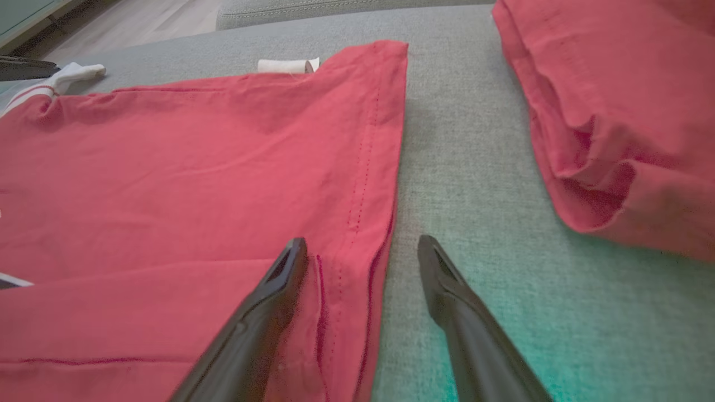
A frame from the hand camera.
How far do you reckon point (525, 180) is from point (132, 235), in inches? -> 6.7 inches
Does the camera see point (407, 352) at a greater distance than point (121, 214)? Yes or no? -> no
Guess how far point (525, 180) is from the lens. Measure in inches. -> 4.4 inches
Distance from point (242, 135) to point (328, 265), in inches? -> 3.5 inches
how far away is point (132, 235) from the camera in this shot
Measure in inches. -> 4.7 inches
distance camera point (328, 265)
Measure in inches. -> 4.0 inches
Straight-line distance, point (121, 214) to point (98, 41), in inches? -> 82.5 inches
